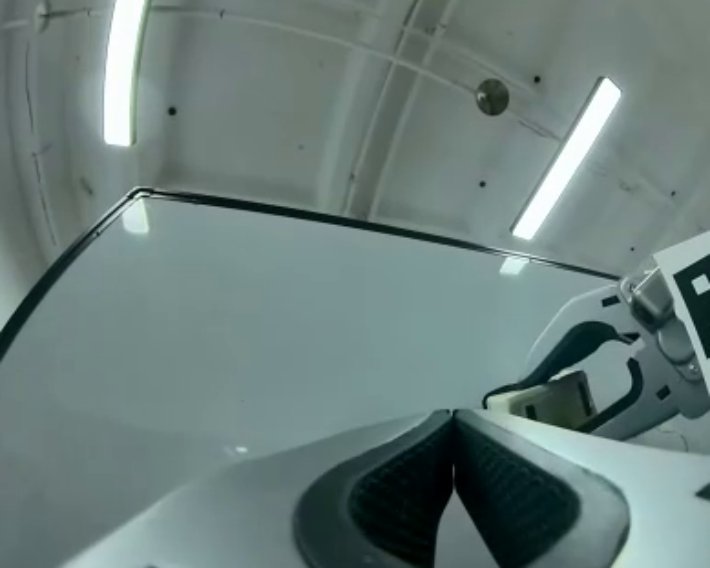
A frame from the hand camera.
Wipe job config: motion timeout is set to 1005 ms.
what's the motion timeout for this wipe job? The motion timeout is 1005 ms.
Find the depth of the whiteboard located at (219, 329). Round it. 22 centimetres
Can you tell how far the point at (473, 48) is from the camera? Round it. 141 centimetres
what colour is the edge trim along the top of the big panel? The trim along the top is black.
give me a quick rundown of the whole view The wrist camera is looking up at a large, pale, glossy board with a ceiling and bright strip lights above it. Gripper fingers with dark textured pads are at the bottom. On the right, another gripper with a black-and-white marker is next to a pale, blocky object.
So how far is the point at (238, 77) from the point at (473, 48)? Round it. 154 centimetres
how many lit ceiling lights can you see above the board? There are two lit ceiling lights.
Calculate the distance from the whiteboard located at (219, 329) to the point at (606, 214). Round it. 363 centimetres
